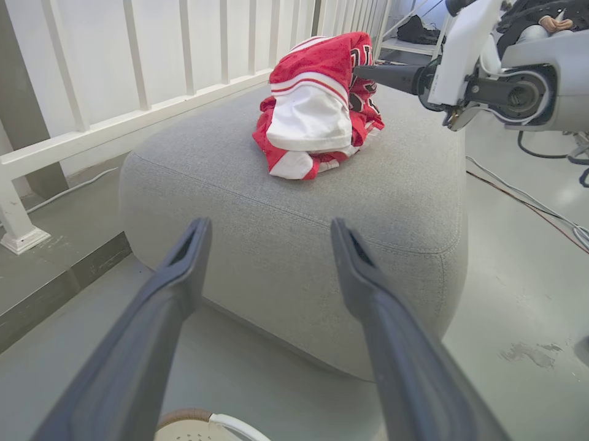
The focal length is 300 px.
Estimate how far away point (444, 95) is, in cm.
24.0
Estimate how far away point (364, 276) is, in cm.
8.0
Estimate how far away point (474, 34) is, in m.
0.209
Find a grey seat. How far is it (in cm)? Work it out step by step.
Pixel: (194, 173)
Endpoints: (177, 124), (462, 282)
Apparent size = √((462 - 177)² + (282 - 124)²) = 326 px
Actual size ≈ 46.7 cm
Depth = focal length × actual size / apparent size = 300 × 46.7 / 326 = 43.0 cm
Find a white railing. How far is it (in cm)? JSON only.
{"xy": [346, 16], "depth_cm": 208.6}
